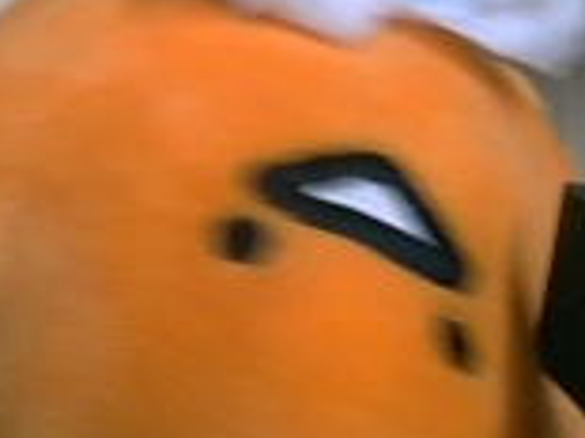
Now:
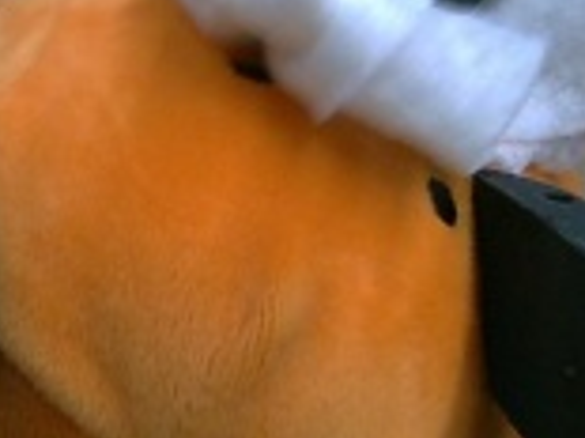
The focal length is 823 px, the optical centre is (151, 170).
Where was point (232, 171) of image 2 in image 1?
moved
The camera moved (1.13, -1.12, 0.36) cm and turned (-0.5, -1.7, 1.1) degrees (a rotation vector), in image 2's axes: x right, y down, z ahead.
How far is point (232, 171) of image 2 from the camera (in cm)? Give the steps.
Match in image 1: it moved, so can't triangulate
Depth ≈ 9.1 cm
